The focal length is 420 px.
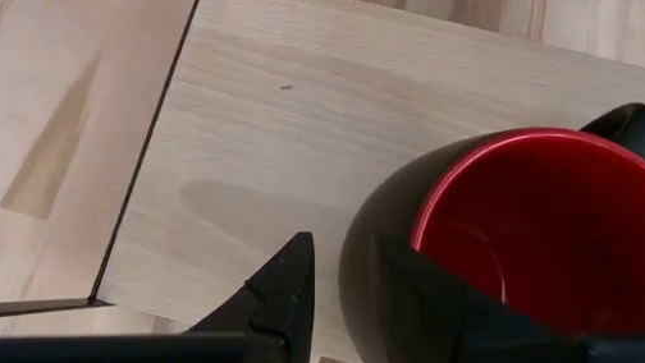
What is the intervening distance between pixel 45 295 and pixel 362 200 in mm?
193

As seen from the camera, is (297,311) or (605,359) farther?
(297,311)

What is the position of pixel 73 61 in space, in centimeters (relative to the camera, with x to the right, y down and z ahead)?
(-16.6, -8.0, 27.1)

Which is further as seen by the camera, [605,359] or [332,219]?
[332,219]

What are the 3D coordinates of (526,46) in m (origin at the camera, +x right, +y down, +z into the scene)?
(0.120, -0.079, 0.246)

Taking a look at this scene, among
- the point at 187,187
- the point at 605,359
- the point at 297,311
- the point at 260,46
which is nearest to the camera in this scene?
the point at 605,359

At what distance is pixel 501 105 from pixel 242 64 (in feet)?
0.482

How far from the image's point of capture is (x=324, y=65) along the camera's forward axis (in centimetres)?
23.4

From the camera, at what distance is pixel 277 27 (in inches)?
9.37

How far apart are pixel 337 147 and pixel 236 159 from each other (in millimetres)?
54

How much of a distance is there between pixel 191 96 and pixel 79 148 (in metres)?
0.093

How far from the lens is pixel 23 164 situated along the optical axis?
0.253 m

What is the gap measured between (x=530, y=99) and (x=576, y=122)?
0.028 metres

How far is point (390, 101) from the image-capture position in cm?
23.2

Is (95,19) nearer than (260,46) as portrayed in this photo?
No

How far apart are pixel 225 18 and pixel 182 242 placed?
0.423 feet

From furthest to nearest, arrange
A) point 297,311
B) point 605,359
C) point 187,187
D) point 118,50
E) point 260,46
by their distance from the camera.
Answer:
1. point 118,50
2. point 260,46
3. point 187,187
4. point 297,311
5. point 605,359

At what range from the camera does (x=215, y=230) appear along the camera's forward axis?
0.209m

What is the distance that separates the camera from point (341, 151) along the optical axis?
22.4 cm

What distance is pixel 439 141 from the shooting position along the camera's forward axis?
229mm

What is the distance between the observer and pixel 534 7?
1.008 feet

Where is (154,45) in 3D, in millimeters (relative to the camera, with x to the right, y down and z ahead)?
(-114, -93, 278)

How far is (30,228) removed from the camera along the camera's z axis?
24.5 cm
